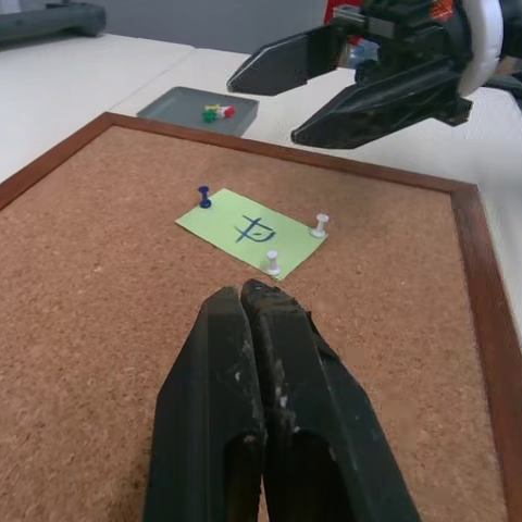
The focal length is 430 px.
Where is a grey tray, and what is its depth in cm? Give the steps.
Position in the image: (197, 108)
Opposite edges: (153, 101), (254, 119)
Apparent span = √((254 − 153)² + (119 − 101)²) = 103 px
Real span ≈ 9.9 cm
Distance from the camera = focal length × real span / apparent span = 430 × 9.9 / 103 = 41.3 cm
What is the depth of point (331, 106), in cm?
19.0
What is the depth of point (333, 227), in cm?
25.2
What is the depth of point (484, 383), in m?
0.171
